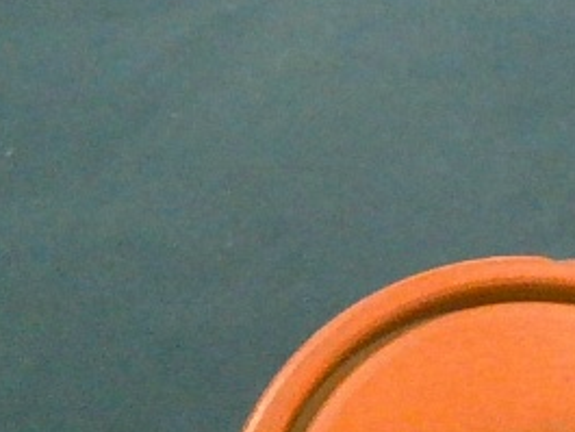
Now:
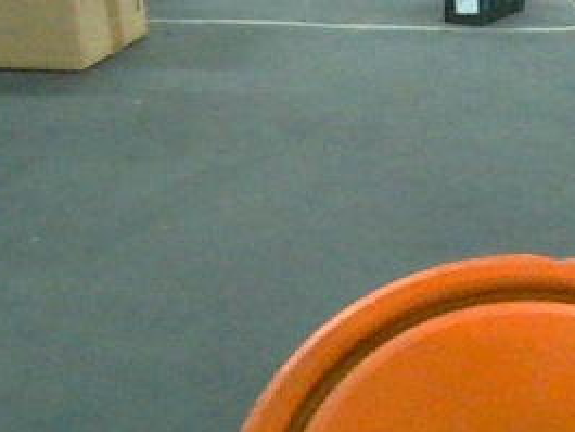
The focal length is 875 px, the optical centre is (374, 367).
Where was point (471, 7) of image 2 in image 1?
out of view
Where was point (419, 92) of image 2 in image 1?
out of view
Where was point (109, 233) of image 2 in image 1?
[105, 131]
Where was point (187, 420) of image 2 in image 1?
hidden
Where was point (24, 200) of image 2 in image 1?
out of view
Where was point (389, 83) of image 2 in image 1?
out of view
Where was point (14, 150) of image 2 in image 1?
out of view
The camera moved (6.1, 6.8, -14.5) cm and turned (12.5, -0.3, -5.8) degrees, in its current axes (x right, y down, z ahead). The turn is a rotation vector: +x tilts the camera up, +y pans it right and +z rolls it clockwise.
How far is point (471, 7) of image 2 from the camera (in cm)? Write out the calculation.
Same point in image 1: out of view, so can't triangulate
Depth ≈ 147.1 cm
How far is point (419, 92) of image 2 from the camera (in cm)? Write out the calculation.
Same point in image 1: out of view, so can't triangulate
Depth ≈ 110.9 cm
